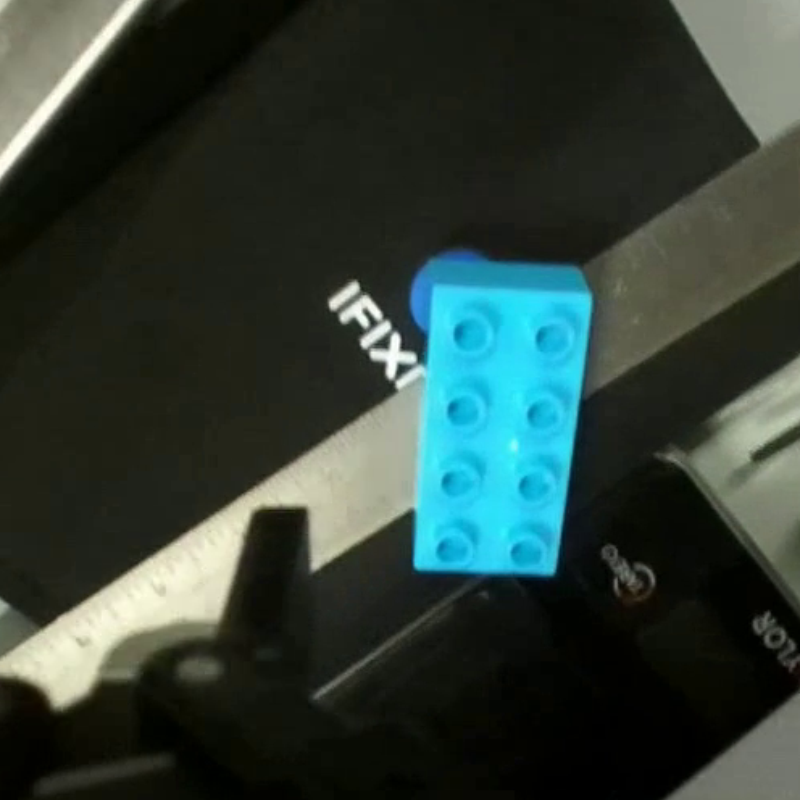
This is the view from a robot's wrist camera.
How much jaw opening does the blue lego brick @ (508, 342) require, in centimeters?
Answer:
My estimate is 3.0 centimeters.
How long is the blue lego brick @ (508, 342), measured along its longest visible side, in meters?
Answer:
Best guess, 0.063 meters.
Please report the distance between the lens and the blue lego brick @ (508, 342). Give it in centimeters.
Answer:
It's about 22.5 centimeters away.
